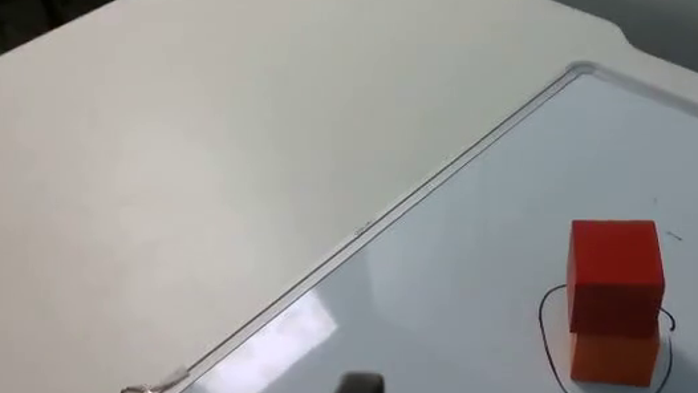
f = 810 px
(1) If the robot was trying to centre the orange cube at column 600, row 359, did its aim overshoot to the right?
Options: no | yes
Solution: no
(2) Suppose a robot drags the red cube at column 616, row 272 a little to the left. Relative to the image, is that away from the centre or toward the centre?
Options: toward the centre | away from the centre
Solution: toward the centre
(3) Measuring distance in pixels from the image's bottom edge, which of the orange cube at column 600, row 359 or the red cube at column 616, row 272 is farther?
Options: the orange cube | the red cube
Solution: the red cube
